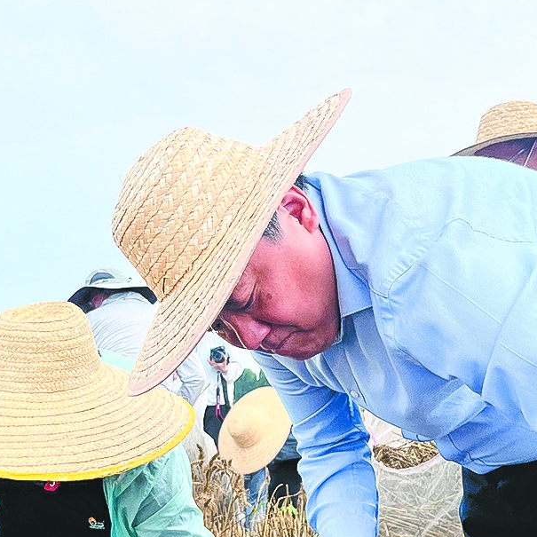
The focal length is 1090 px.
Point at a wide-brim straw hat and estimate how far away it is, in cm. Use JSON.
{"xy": [202, 225], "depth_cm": 122.2}
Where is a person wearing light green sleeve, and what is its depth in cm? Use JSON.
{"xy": [74, 497], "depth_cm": 191.7}
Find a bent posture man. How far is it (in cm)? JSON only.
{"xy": [448, 368], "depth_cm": 116.3}
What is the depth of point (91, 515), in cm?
193.1
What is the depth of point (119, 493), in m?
1.86
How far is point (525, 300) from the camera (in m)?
1.06
